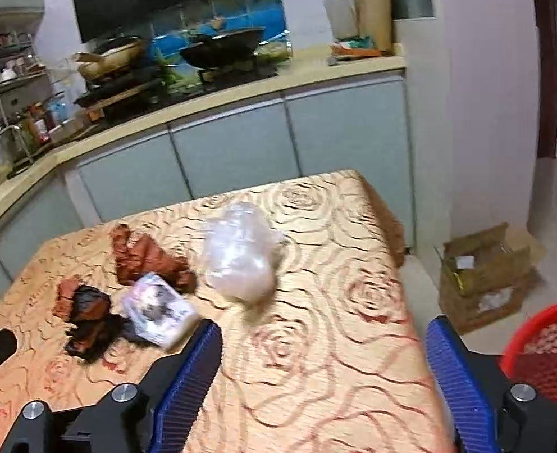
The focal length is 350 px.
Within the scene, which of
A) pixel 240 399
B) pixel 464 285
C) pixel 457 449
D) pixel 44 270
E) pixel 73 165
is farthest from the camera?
pixel 73 165

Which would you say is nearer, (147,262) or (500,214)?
(147,262)

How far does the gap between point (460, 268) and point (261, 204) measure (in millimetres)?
728

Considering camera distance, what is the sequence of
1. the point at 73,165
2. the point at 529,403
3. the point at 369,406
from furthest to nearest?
the point at 73,165
the point at 369,406
the point at 529,403

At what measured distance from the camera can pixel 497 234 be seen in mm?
939

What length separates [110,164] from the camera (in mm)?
1033

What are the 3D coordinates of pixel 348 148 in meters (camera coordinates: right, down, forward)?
(0.221, -0.252, 1.071)

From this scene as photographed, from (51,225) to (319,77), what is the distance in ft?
3.12

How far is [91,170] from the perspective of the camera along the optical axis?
40.83 inches

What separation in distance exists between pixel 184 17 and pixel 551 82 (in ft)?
6.84

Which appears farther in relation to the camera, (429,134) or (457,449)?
(429,134)

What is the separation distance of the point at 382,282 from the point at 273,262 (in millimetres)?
124

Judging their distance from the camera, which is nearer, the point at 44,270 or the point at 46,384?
the point at 46,384

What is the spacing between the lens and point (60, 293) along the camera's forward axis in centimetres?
28.8

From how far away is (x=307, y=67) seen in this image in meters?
1.05

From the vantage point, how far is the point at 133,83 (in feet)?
3.42

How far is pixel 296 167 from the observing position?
3.589 feet

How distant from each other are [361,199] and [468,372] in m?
0.38

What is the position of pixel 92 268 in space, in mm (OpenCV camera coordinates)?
(-287, 61, 474)

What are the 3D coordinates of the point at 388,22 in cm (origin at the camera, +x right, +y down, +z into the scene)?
(31.7, -63.1, 89.0)

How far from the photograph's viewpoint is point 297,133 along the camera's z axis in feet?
3.40

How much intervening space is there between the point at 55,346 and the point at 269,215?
1.094ft

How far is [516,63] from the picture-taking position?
2.213 feet
